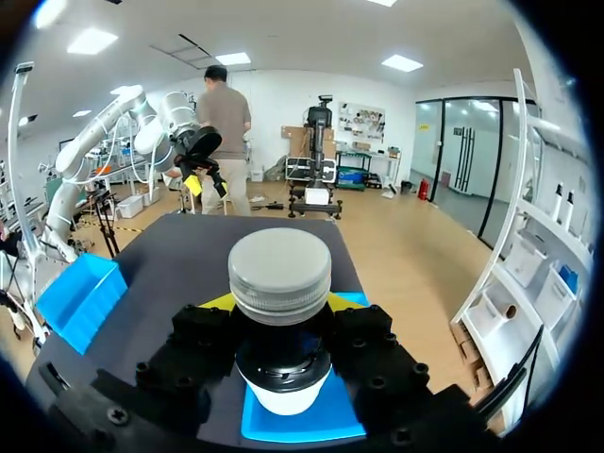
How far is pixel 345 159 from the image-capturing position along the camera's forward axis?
402.2 centimetres

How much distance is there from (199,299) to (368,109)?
4.63m

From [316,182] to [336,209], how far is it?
1.445 feet

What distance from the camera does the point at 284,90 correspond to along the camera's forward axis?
356.6 cm

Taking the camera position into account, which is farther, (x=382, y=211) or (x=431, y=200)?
(x=431, y=200)

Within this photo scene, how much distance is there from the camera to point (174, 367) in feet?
0.15

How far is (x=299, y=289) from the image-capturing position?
0.07m

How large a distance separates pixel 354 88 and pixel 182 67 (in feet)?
11.77

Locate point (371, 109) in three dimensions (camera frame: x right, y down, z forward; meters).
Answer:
(1.782, -2.454, 3.675)

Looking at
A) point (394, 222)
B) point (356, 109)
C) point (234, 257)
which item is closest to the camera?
point (234, 257)

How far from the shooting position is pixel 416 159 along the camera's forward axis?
3.91 m

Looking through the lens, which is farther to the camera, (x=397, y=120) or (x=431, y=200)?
(x=397, y=120)

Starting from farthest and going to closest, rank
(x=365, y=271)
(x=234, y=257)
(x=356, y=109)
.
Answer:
(x=356, y=109) → (x=365, y=271) → (x=234, y=257)

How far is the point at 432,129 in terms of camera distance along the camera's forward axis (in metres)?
3.15

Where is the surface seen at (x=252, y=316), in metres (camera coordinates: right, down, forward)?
(-0.015, 0.039, 0.073)

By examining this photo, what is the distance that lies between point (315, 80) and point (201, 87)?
8.405 ft

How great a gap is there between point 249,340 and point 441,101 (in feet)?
15.38

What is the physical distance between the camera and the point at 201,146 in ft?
1.34

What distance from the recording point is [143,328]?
255mm

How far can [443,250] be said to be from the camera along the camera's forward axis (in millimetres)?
1859

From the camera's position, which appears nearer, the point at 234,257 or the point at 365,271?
the point at 234,257

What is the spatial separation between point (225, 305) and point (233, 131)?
1.49m

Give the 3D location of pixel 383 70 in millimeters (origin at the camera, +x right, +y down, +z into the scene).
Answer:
(1791, -2906, 2723)
